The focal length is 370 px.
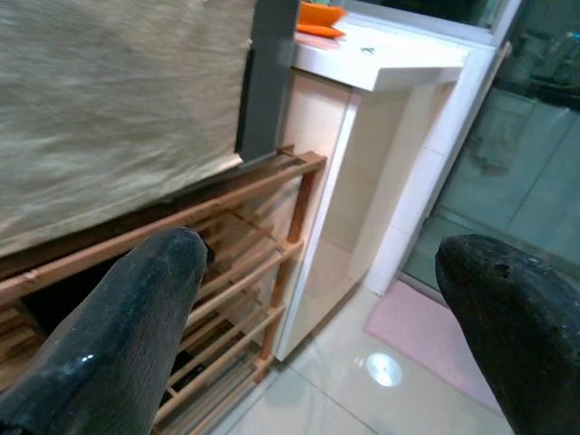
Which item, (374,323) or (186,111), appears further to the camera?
(374,323)

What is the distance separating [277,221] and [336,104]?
26.1cm

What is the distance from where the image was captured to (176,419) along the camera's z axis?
0.803m

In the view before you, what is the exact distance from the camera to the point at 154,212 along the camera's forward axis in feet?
1.279

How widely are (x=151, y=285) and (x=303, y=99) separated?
1.943 feet

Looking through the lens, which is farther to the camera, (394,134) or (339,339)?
(339,339)

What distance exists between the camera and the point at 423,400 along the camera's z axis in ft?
3.203

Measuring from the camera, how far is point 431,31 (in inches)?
38.62

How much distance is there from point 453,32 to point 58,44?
3.250 ft

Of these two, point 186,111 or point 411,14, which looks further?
point 411,14

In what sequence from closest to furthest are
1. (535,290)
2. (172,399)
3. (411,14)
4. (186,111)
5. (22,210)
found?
(535,290) < (22,210) < (186,111) < (172,399) < (411,14)

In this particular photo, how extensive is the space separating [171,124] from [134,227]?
11.0 centimetres

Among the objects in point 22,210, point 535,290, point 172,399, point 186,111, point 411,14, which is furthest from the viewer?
point 411,14

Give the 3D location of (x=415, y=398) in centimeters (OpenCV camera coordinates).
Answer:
(33.7, 49.9, 97.7)

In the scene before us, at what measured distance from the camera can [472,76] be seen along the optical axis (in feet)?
3.071

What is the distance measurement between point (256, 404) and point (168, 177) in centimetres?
72.4

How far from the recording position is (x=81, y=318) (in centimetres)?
6.0

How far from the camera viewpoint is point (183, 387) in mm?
653

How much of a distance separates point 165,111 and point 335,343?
92.3cm

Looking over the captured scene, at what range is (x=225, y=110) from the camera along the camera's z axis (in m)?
0.403

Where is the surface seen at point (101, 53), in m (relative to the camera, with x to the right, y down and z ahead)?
(-0.139, -0.117, 0.267)

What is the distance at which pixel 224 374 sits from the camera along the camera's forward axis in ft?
2.940

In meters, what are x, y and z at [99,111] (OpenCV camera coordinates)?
(-0.149, -0.078, 0.284)
